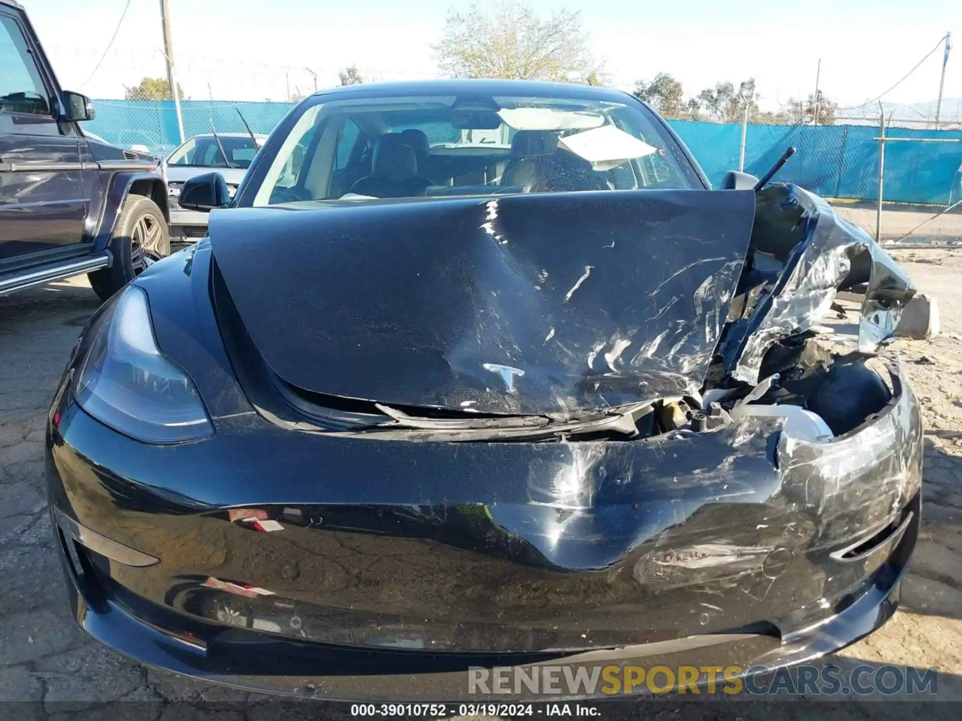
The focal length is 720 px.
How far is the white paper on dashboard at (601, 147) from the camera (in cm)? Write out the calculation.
Edge pixels: (558, 139), (656, 150)
Real size ≈ 38.1 cm
Apparent size = √((656 − 558)² + (150 − 139)²) = 99 px
Depth = focal length × real size / apparent size = 720 × 38.1 / 99 = 277.1 cm
